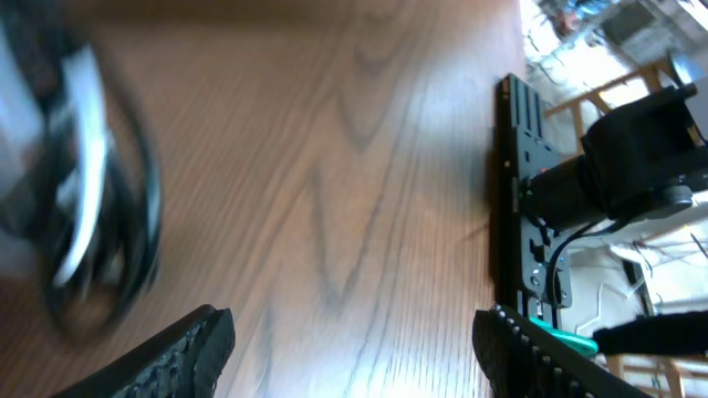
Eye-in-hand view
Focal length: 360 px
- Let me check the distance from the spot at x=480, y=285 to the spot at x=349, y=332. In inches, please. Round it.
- 6 inches.
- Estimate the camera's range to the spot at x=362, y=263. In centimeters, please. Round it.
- 28 centimeters.
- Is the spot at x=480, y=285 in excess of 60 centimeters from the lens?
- No.
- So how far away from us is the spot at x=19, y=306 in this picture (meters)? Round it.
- 0.17 meters.
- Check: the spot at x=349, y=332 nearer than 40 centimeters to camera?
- Yes.
